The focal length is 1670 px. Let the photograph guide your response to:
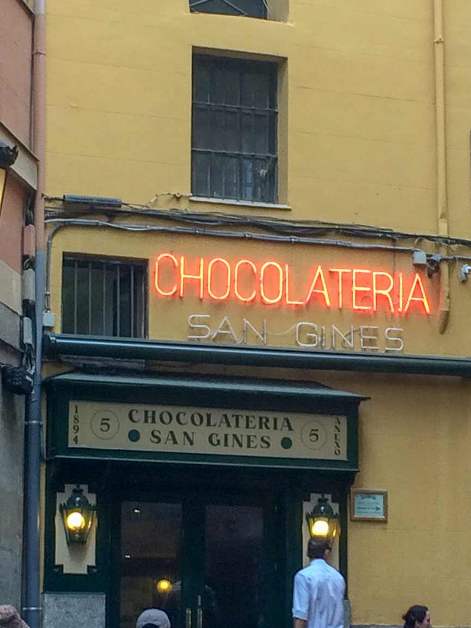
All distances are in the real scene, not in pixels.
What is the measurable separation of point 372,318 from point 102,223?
2.57 m

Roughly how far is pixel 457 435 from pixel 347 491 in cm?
118

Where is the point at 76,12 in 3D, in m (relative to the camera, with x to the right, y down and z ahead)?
(-1.36, -2.57, 14.29)

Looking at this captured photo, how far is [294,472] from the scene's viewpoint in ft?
47.0

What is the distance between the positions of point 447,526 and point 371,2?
15.7ft

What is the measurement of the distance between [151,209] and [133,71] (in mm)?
1234

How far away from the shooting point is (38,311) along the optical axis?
537 inches

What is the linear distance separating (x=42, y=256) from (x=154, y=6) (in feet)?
8.30

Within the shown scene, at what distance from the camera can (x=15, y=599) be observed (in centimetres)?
1314

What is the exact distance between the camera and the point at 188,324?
46.6 ft

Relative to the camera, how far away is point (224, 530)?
47.4ft

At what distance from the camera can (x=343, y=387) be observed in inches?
576

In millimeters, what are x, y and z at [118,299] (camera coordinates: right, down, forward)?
(-994, -128, 14278)

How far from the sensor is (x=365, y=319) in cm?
1475

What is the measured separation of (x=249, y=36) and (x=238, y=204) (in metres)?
1.54

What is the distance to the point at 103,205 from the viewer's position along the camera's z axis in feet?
46.1

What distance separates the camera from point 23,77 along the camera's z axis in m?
13.7

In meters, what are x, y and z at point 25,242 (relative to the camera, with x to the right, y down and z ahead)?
(-1.71, -0.58, 13.65)
